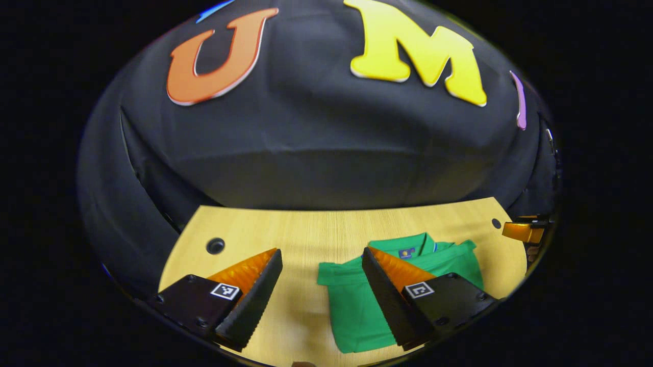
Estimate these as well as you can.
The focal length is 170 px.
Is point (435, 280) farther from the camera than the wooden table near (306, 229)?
No.
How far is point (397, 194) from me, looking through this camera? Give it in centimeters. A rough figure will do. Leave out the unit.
37
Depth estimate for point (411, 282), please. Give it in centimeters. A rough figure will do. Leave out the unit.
8
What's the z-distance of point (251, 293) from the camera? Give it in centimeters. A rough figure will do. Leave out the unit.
7
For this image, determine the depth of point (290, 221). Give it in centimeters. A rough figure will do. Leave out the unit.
39
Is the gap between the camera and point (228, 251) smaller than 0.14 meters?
No.
